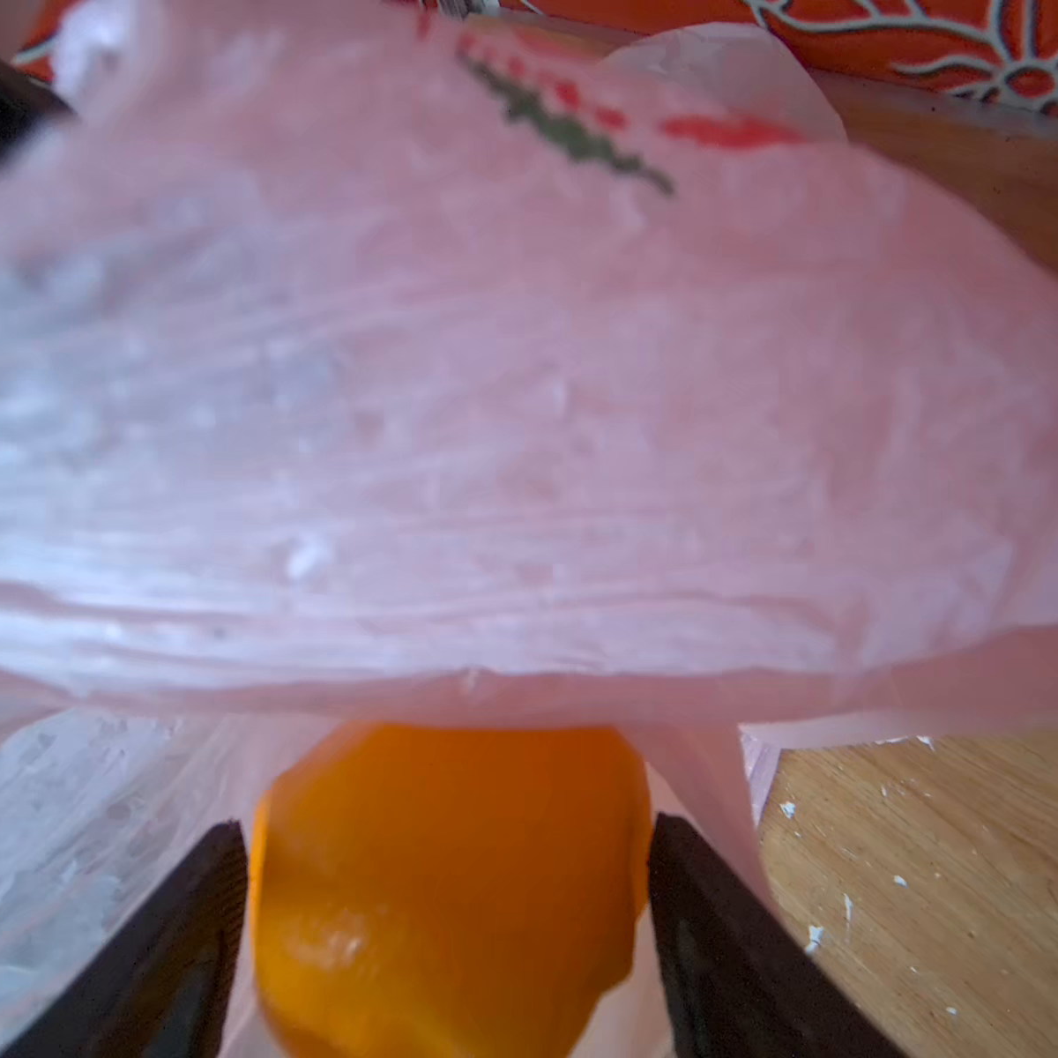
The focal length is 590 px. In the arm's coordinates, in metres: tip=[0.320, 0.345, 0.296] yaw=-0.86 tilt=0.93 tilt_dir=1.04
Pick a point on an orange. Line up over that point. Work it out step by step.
Orange: pixel (447, 908)
Going straight down, the gripper lands at: (454, 854)
Gap right in the picture ≈ 0.005 m
Gap up in the picture ≈ -0.005 m
Picture right, in the arm's axes = (cos(yaw), sin(yaw)) = (cos(-0.86), sin(-0.86)) = (0.652, -0.758)
Picture up, in the arm's axes = (-sin(yaw), cos(yaw)) = (0.758, 0.652)
Move = gap right × picture right + gap up × picture up = 0.005 × (0.652, -0.758) + (-0.005) × (0.758, 0.652) = (-0.001, -0.007) m
New position = tip + move = (0.320, 0.345) + (-0.001, -0.007) = (0.319, 0.338) m
Distance to move = √((-0.001)² + (-0.007)²) = 0.007 m
Lined up to begin with (within 0.02 m)? 0.007 < 0.02, so yes
